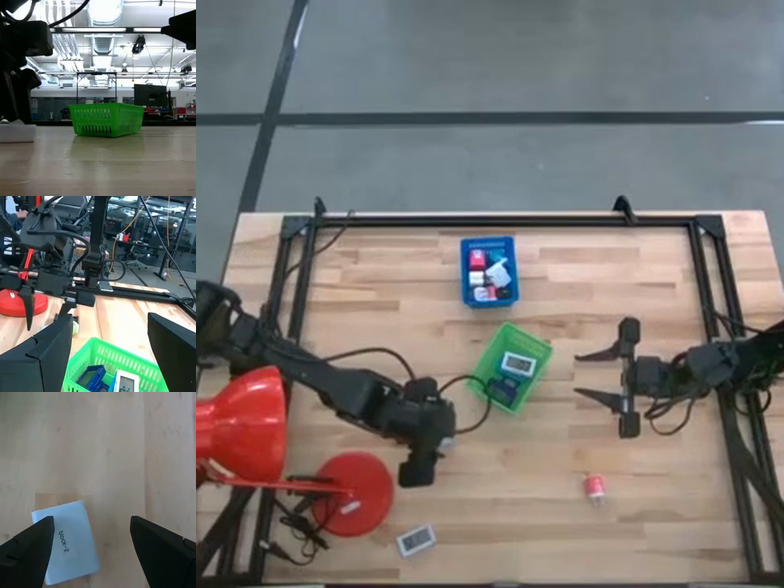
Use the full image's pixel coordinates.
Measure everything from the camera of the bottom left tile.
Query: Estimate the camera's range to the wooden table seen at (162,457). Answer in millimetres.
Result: 153 millimetres
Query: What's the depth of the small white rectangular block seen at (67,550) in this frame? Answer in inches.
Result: 4.1 inches
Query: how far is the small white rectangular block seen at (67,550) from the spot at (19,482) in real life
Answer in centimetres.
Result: 6.1 centimetres
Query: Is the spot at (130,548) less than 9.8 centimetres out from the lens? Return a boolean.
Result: false
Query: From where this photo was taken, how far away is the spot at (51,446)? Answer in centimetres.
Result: 13.3 centimetres
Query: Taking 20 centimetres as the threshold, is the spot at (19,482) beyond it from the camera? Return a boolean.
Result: false
